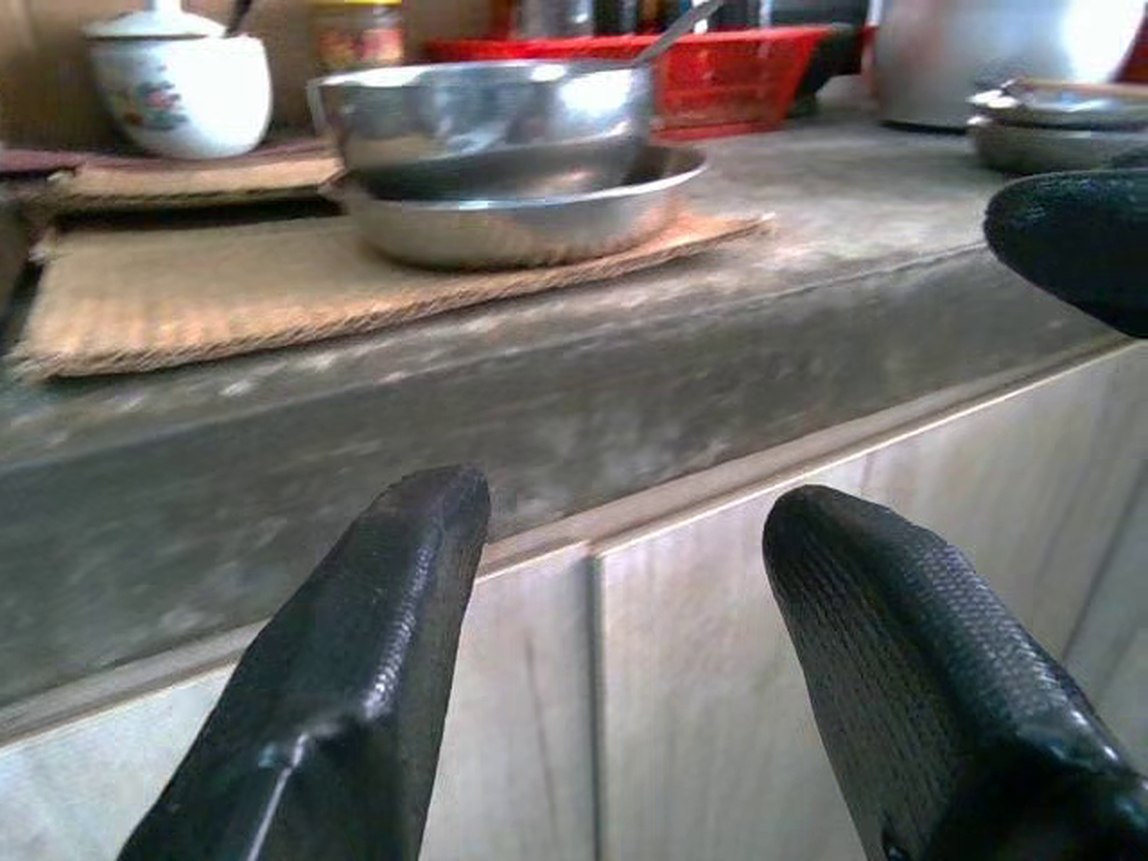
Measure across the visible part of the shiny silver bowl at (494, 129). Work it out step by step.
True size ≈ 12.6 cm
Endpoints: (334, 136), (648, 124)
Size in pixels = √((648 - 334)² + (136 - 124)²) = 314 px
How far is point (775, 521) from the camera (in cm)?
10.2
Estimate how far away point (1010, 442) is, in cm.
42.3
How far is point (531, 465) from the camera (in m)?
0.263
